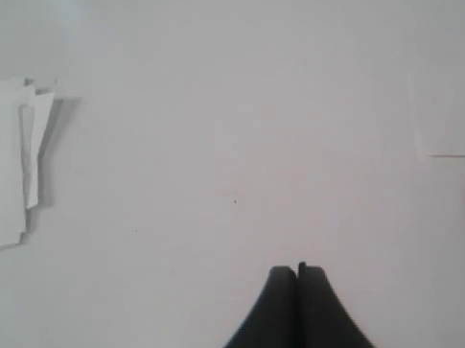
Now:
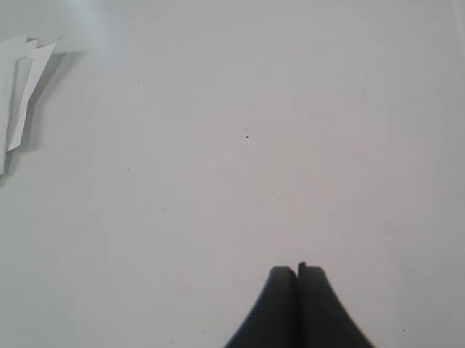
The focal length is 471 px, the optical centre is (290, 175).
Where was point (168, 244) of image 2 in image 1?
[175, 304]
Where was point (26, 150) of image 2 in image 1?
[42, 207]
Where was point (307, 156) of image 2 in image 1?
[284, 224]
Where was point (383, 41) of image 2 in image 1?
[348, 108]
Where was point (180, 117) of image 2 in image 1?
[176, 179]
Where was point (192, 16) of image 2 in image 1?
[179, 66]
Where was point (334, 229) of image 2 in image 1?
hidden
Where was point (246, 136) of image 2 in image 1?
[234, 202]
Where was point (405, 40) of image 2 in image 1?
[366, 109]
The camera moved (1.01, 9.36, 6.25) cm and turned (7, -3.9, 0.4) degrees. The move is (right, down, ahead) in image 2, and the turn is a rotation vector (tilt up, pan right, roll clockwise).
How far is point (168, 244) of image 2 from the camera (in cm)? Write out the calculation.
Same point in image 1: (175, 304)
Lens distortion: small
With the camera's turn undone = (175, 304) rotated by (-7, 3.9, -0.4) degrees = (206, 367)
Disparity in y = 367 - 244 = 123 px
Pixels from centre = 367 - 175 = 192 px
Depth = (focal length * move down - pixels from centre * move ahead) / disparity = (471 * 9.36 - 192 * 6.25) / 123 = (4408.56 - 1200) / 123 = 3208.56 / 123 = 26.1 cm
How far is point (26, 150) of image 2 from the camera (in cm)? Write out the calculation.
Same point in image 1: (42, 207)
Lens distortion: small
With the camera's turn undone = (42, 207) rotated by (-7, 3.9, -0.4) degrees = (79, 265)
Disparity in y = 265 - 150 = 115 px
Pixels from centre = 265 - 175 = 90 px
Depth = (focal length * move down - pixels from centre * move ahead) / disparity = (471 * 9.36 - 90 * 6.25) / 115 = (4408.56 - 562.5) / 115 = 3846.06 / 115 = 33.4 cm
